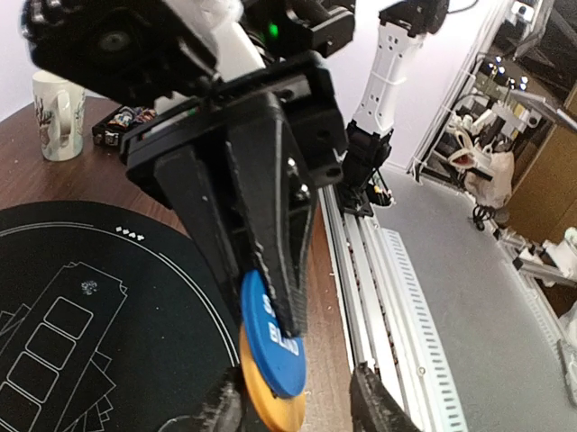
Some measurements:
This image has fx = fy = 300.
<question>Which has more distance from the camera: the spot at pixel (x=325, y=283) or the spot at pixel (x=554, y=219)?</question>
<answer>the spot at pixel (x=554, y=219)</answer>
<question>Which has more distance from the camera: the spot at pixel (x=481, y=351) or the spot at pixel (x=131, y=74)?</question>
<answer>the spot at pixel (x=481, y=351)</answer>
<question>Which has more distance from the camera: the spot at pixel (x=355, y=76) or the spot at pixel (x=51, y=376)?</question>
<answer>the spot at pixel (x=355, y=76)</answer>
<question>What distance is the spot at pixel (x=234, y=48) from the camera at? No need to be exact.</question>
<answer>10 centimetres</answer>
<question>What's the 3D distance the spot at pixel (x=234, y=48) to the spot at pixel (x=51, y=376)? No need to be exact.</question>
<answer>28 centimetres</answer>
